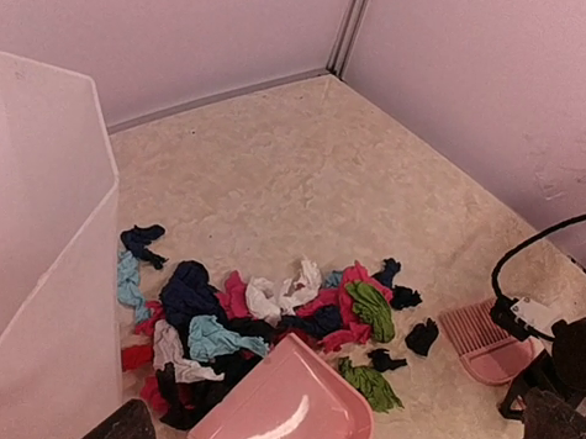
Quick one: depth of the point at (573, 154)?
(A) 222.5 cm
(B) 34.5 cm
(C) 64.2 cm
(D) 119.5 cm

(C) 64.2 cm

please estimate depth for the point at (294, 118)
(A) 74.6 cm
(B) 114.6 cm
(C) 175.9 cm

(A) 74.6 cm

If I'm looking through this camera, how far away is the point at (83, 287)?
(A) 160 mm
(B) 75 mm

(A) 160 mm

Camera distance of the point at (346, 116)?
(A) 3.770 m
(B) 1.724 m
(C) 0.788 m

(C) 0.788 m

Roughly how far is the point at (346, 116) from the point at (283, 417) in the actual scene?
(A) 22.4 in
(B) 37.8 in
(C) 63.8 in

(A) 22.4 in

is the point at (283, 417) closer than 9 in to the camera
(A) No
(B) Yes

(A) No

